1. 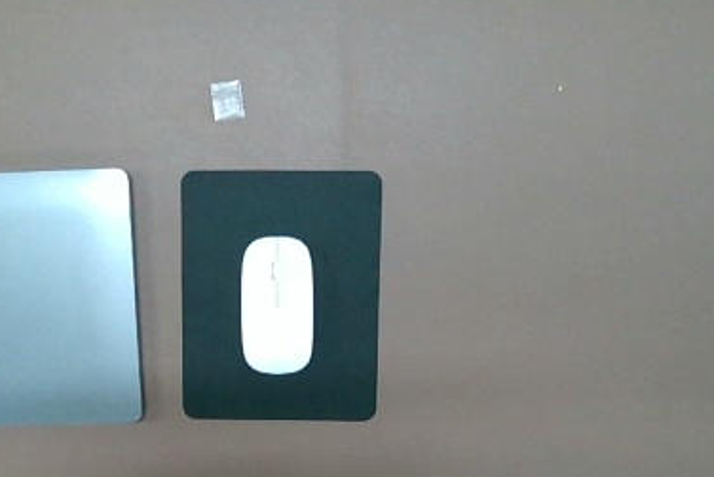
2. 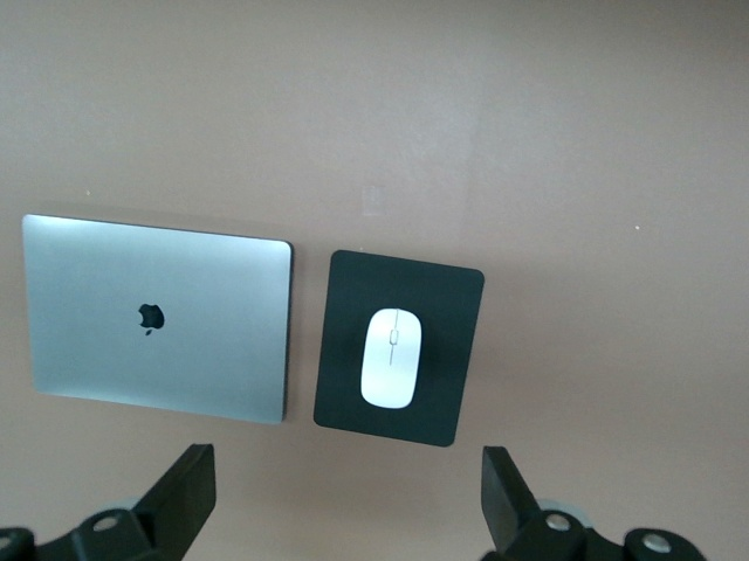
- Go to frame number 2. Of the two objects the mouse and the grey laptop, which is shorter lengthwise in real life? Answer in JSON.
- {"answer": "mouse"}
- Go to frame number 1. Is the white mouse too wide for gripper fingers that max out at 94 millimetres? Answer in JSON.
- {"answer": false}
